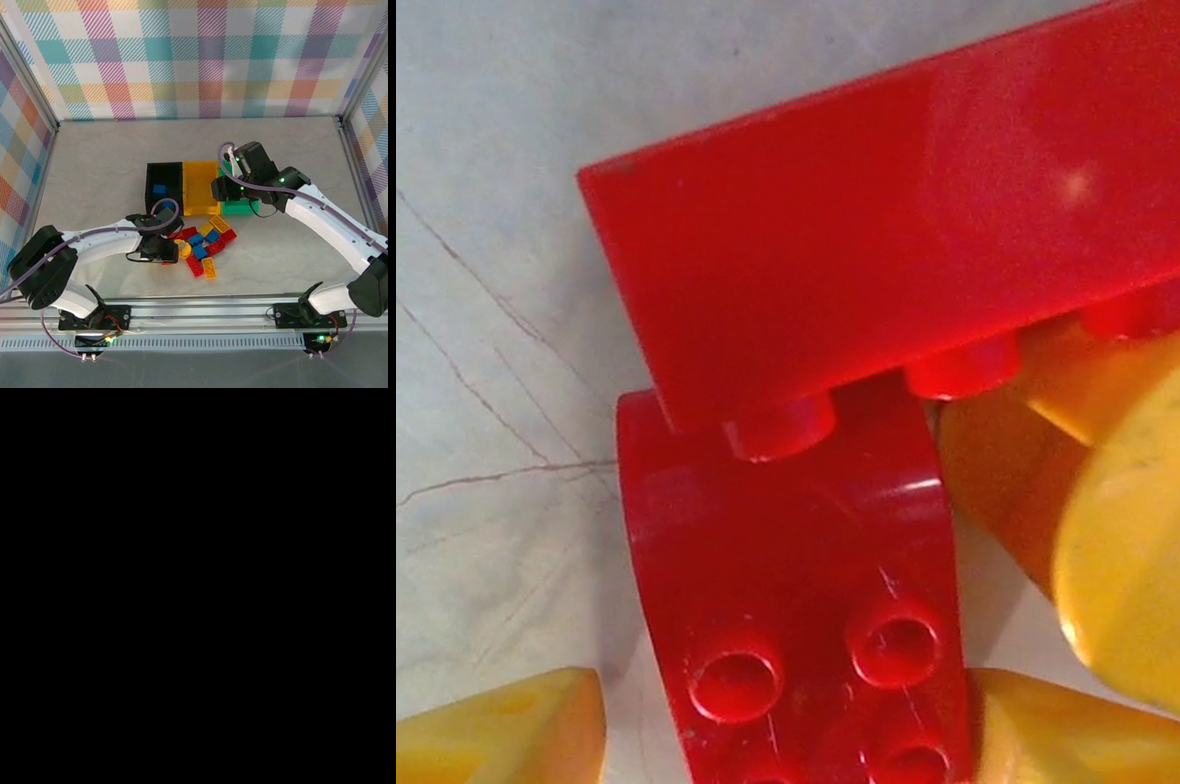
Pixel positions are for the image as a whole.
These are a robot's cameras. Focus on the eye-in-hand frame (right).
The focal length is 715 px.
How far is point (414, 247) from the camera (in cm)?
7.3
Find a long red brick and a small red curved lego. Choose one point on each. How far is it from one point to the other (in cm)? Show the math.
Long red brick: pixel (967, 202), depth ≈ 4.8 cm
Small red curved lego: pixel (794, 635), depth ≈ 6.9 cm
Difference across the image ≈ 3.7 cm
Depth difference = 6.9 − 4.8 = 2.1 cm
Straight-line distance = √(difference across the image² + depth difference²) = √(3.7² + 2.1²) = 4.3 cm
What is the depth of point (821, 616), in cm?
6.8
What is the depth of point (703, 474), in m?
0.066
